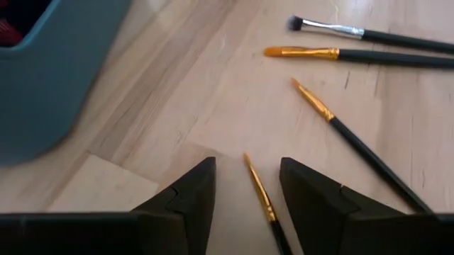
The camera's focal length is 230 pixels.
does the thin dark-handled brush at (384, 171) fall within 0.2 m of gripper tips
yes
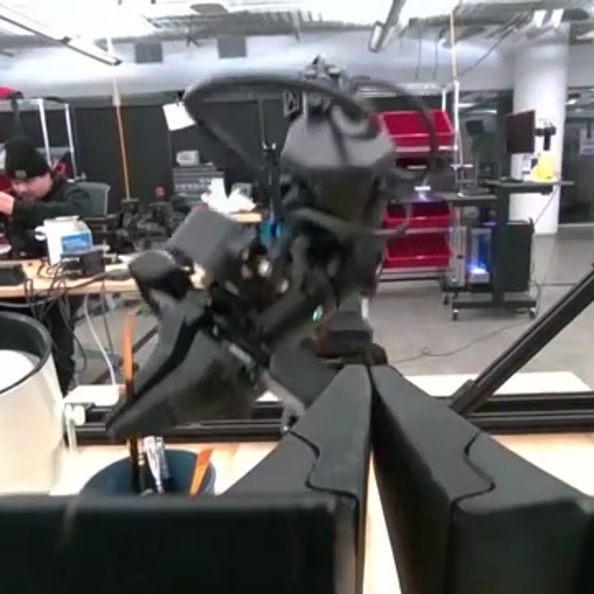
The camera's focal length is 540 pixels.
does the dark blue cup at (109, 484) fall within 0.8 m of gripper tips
yes
